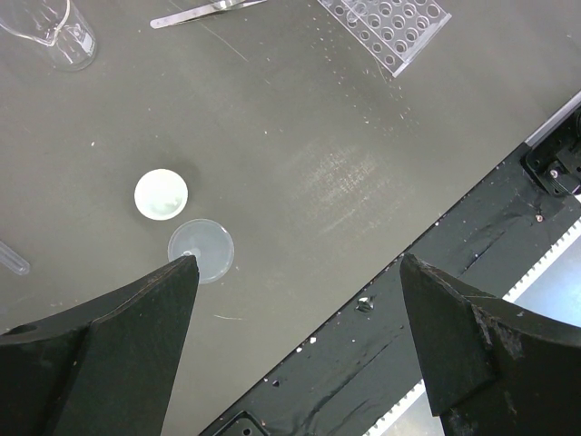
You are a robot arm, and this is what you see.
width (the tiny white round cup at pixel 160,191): 4 centimetres
